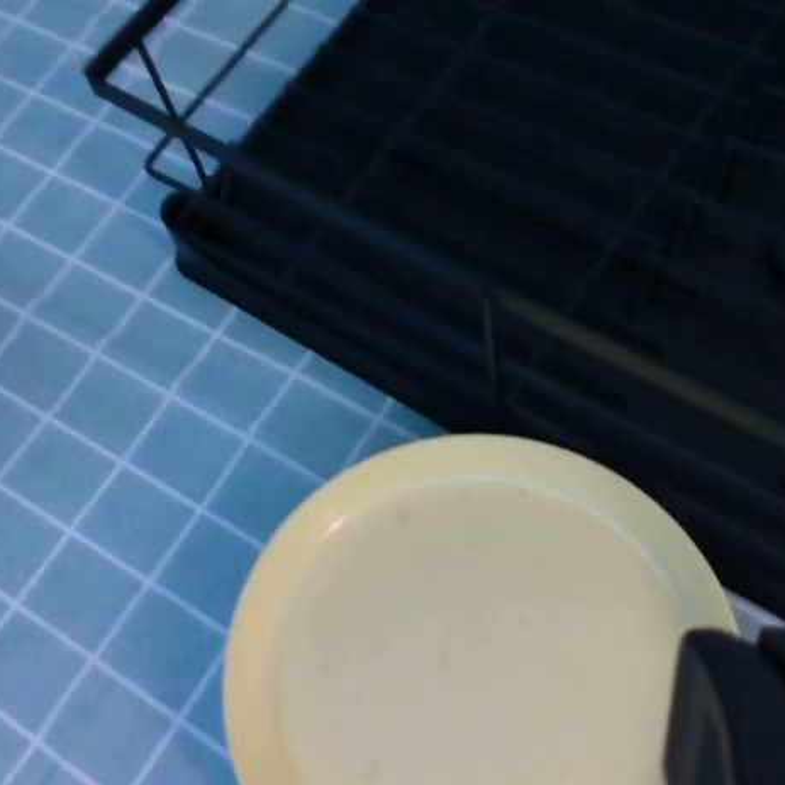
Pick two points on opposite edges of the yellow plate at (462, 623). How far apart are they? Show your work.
Actual span ≈ 18.7 cm
Edge pixels: (233, 624), (733, 624)
Span in the image = 733 - 233 = 500 px
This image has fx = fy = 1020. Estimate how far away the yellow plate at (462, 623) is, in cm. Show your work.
Distance = focal length * actual span / span in the image = 1020 * 18.7 / 500 = 38.1 cm
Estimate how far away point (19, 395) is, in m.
0.514
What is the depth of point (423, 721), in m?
0.394
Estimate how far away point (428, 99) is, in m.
0.545
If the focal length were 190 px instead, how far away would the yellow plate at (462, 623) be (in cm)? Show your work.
Distance = focal length * actual span / span in the image = 190 * 18.7 / 500 = 7.1 cm
